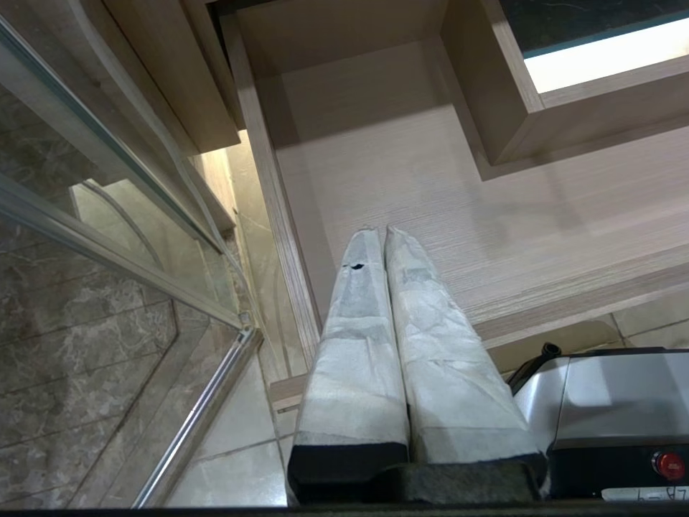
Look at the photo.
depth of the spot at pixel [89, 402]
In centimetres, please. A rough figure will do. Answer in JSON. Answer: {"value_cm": 67}
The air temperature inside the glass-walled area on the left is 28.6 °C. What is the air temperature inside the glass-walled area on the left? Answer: 28.6 °C
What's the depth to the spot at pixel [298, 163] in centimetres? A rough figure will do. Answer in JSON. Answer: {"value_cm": 54}
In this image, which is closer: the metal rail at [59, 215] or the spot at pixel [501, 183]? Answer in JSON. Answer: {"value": "metal rail at [59, 215]"}
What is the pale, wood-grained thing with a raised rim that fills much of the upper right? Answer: An open drawer
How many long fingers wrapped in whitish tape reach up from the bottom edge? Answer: There are two wrapped fingers.
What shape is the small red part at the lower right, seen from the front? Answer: Round
